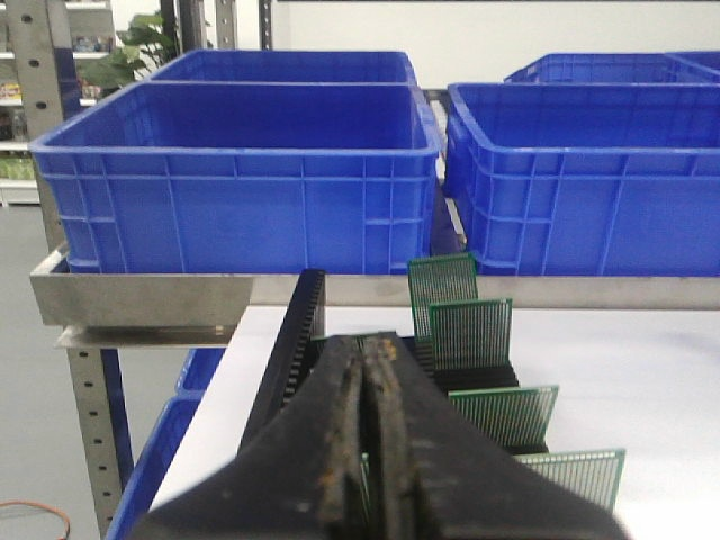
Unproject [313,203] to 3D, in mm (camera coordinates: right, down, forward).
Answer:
(-50, -44, 583)

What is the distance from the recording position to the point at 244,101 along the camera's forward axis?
836 mm

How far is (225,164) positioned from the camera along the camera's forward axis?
0.560m

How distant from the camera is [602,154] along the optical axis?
558 mm

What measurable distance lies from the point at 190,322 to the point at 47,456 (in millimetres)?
1095

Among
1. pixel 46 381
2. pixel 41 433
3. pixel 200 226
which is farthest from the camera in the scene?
pixel 46 381

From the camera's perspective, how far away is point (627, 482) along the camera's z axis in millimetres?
371

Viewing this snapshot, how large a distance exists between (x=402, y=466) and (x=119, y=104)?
77.5cm

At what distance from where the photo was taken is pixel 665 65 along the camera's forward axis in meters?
1.100

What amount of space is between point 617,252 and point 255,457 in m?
0.615

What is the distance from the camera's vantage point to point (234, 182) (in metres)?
0.571

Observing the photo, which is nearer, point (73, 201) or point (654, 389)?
point (654, 389)

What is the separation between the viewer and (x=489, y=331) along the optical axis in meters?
0.423

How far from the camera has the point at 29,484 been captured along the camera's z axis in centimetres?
133.7

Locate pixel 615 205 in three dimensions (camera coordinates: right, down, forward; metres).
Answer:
(0.268, -0.042, 0.583)

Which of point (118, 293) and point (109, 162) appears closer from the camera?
point (109, 162)

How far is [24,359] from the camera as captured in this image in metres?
1.880

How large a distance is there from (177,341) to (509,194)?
0.412 metres

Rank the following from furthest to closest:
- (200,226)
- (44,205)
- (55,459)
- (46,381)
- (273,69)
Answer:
1. (46,381)
2. (55,459)
3. (273,69)
4. (44,205)
5. (200,226)

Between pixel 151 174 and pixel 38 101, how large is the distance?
0.777 ft

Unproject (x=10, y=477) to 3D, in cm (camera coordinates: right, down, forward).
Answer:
(-85.7, 56.9, 135.6)

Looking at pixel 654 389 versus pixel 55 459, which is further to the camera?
pixel 55 459

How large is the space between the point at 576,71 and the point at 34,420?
1948mm
